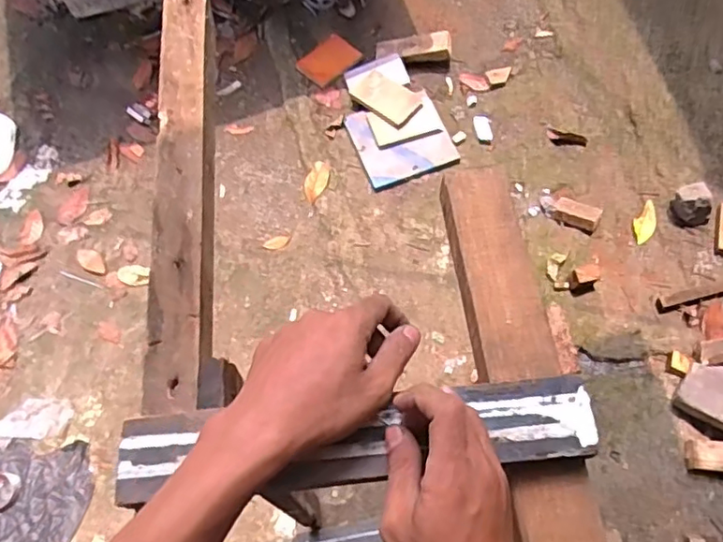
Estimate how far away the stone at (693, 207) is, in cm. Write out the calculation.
Edges: (691, 182), (691, 227)
Actual size ≈ 11.1 cm
Apparent size = 227 − 182 = 45 px
Focal length ≈ 600 px
Distance from the camera = focal length × actual size ÷ apparent size = 600 × 11.1 ÷ 45 = 148.0 cm
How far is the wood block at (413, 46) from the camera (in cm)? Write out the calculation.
Edges: (375, 53), (451, 45)
Actual size ≈ 21.9 cm
Apparent size = √((451 − 375)² + (53 − 45)²) = 76 px
Distance from the camera = focal length × actual size ÷ apparent size = 600 × 21.9 ÷ 76 = 172.9 cm
